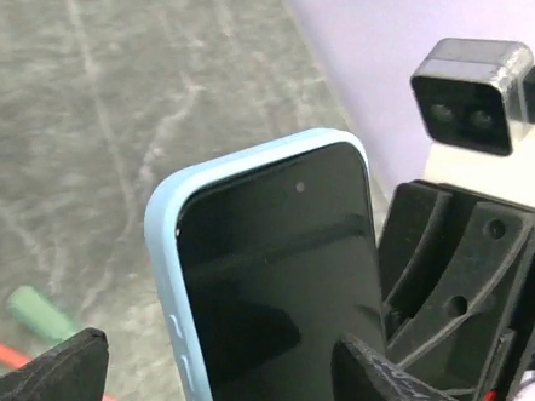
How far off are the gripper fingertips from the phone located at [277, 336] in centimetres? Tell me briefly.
Estimated at 1.7 cm.
